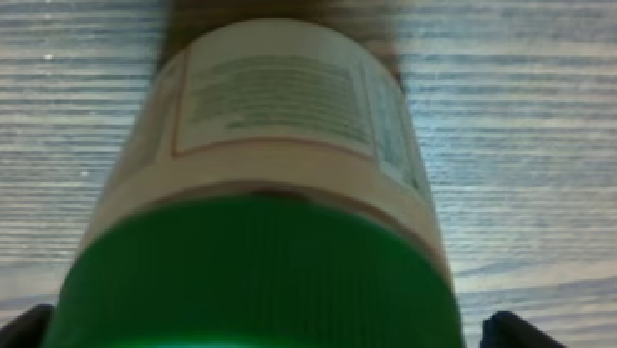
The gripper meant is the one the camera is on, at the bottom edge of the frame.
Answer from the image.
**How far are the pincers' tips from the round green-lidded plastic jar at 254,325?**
It measures 3.8cm.

